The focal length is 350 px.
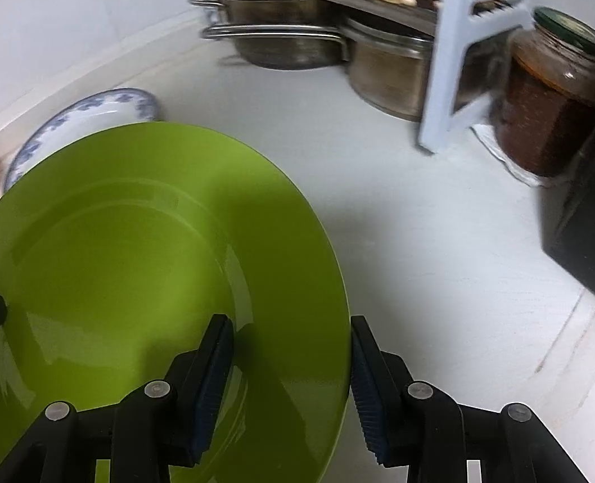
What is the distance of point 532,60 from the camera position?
18.5cm

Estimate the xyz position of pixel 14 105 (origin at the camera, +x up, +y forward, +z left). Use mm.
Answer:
(171, 308, 361)

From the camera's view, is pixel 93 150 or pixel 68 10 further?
pixel 68 10

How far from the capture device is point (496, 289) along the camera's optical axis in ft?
0.65

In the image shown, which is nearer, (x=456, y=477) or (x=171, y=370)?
(x=456, y=477)

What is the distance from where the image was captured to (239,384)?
10.4 centimetres

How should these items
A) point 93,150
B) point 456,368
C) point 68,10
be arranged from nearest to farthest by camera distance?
point 93,150
point 456,368
point 68,10

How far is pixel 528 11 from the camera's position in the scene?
21.0cm

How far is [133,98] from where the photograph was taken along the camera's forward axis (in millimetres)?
338

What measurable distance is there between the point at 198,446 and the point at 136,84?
0.44 metres

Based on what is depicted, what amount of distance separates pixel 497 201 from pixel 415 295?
11.2 centimetres

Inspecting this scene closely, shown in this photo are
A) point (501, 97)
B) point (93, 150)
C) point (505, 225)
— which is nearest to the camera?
point (93, 150)

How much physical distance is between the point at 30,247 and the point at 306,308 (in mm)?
146

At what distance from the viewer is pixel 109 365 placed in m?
0.12

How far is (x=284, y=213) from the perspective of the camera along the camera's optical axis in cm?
12.4

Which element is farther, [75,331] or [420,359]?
[420,359]

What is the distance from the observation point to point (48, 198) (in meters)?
0.15

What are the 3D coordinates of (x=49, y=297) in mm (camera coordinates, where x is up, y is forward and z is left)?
(-28, 133, 118)

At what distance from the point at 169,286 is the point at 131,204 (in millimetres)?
46

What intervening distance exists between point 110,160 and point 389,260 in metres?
0.17

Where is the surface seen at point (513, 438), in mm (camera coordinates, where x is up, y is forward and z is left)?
(-44, 57, -48)

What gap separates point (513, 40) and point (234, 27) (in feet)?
0.87

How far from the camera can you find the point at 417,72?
248 millimetres
